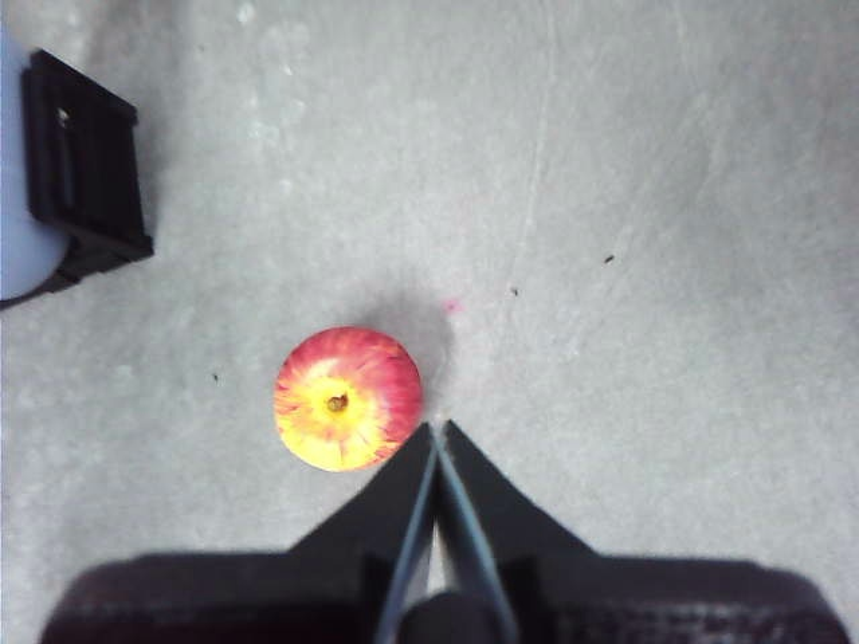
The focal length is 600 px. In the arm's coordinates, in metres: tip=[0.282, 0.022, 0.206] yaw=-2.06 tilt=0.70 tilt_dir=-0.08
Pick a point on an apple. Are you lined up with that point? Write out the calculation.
Apple: at (346, 399)
Spot straight below the gripper: (556, 464)
Gap right in the picture: about -0.092 m
Gap up in the picture: about 0.029 m
Picture right, in the arm's axes = (cos(yaw), sin(yaw)) = (cos(-2.06), sin(-2.06)) = (-0.470, -0.883)
Picture up, in the arm's axes = (-sin(yaw), cos(yaw)) = (0.883, -0.470)
Move = gap right * picture right + gap up * picture up = -0.092 * (-0.470, -0.883) + 0.029 * (0.883, -0.470) = (0.069, 0.068) m
New position = tip + move = (0.282, 0.022) + (0.069, 0.068) = (0.351, 0.090) m
Distance to move = sqrt(0.069^2 + 0.068^2) = 0.097 m
Lined up (within 0.02 m)? 0.097 >= 0.02, so no
